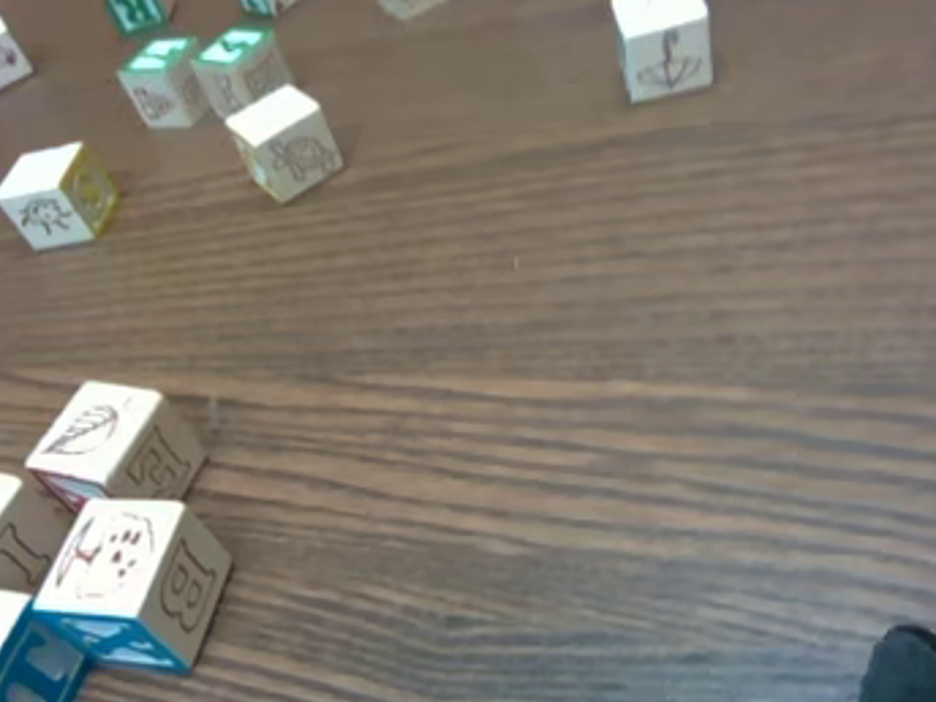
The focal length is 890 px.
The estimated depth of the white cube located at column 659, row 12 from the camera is 31.4 cm.
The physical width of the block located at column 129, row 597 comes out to 4.0 cm.
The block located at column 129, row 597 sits 19.9 cm from the camera.
